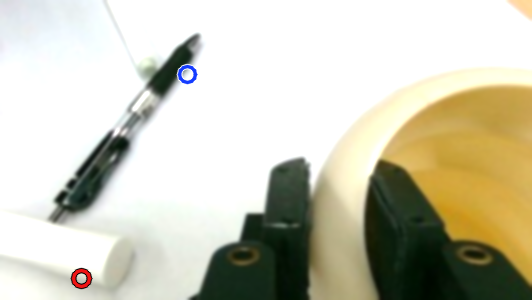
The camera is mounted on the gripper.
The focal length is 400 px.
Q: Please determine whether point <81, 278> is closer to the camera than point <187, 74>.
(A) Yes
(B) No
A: (A) Yes
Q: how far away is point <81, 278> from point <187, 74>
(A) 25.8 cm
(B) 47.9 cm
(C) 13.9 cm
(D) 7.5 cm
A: (C) 13.9 cm
